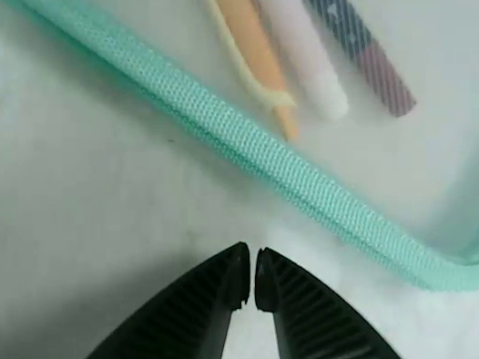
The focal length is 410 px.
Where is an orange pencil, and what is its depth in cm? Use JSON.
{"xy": [236, 16], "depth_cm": 14.9}
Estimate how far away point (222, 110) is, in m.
0.141
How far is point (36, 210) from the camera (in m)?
0.133
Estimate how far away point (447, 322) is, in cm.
15.1
